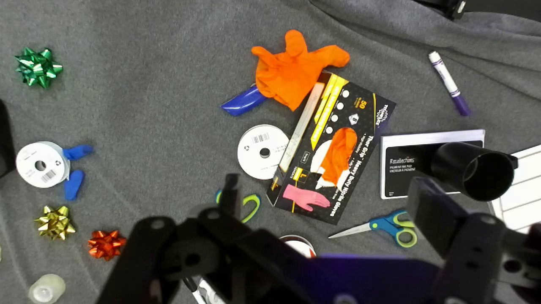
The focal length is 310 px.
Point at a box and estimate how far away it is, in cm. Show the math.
Location: (342, 107)
Edges: (298, 213), (358, 85)
Apparent size = √((358 − 298)² + (213 − 85)²) = 141 px
Physical size ≈ 24.2 cm
Distance from the camera = focal length × physical size / apparent size = 310 × 24.2 / 141 = 53.2 cm
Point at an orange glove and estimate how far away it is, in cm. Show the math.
Location: (335, 164)
Edges: (328, 181), (351, 129)
Apparent size = √((351 − 328)² + (181 − 129)²) = 57 px
Physical size ≈ 9.8 cm
Distance from the camera = focal length × physical size / apparent size = 310 × 9.8 / 57 = 53.3 cm
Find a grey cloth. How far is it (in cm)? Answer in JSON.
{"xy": [154, 56], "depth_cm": 54.0}
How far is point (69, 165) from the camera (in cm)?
56.2
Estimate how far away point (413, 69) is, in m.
0.572
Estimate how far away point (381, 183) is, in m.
0.612
